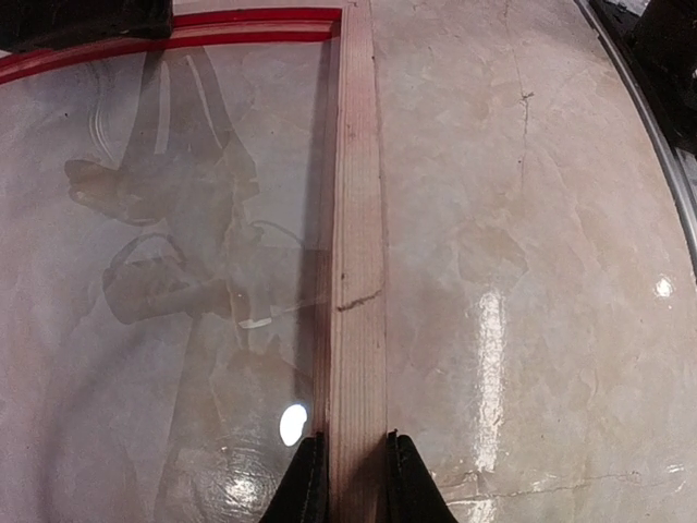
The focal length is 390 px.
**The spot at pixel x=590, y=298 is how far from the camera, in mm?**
136mm

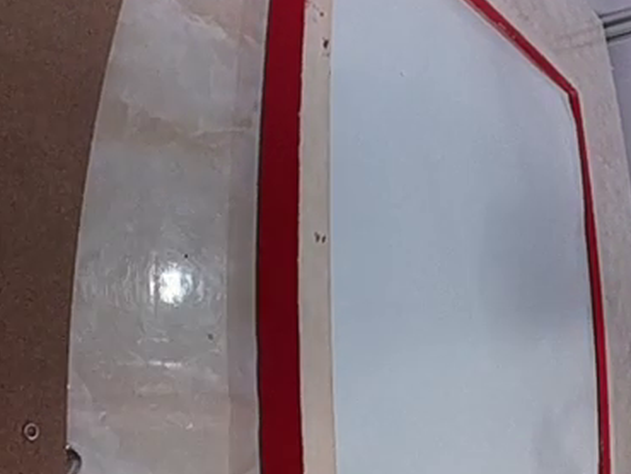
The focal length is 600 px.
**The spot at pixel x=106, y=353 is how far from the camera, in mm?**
161mm

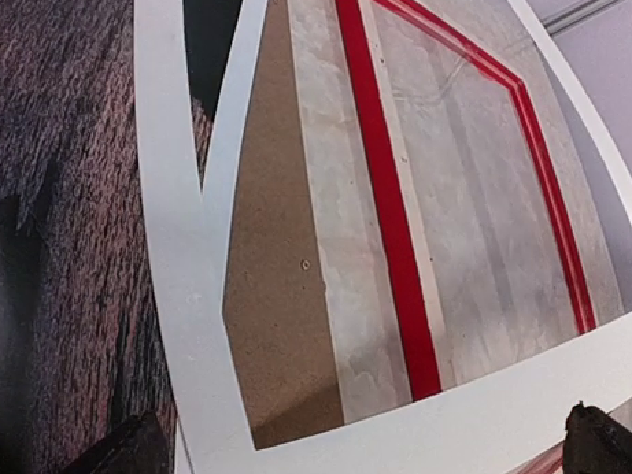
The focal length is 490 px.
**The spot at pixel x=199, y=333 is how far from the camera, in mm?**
182mm

